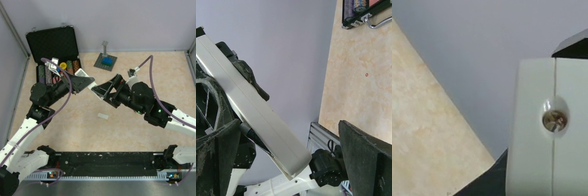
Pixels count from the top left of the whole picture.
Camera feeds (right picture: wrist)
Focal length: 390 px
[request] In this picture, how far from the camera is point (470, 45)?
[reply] 88.1 centimeters from the camera.
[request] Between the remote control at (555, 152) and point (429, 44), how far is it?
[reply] About 86.4 centimeters, straight-line.
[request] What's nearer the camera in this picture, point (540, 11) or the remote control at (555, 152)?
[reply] The remote control at (555, 152) is closer to the camera.
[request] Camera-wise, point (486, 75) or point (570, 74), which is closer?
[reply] Point (570, 74) is nearer.
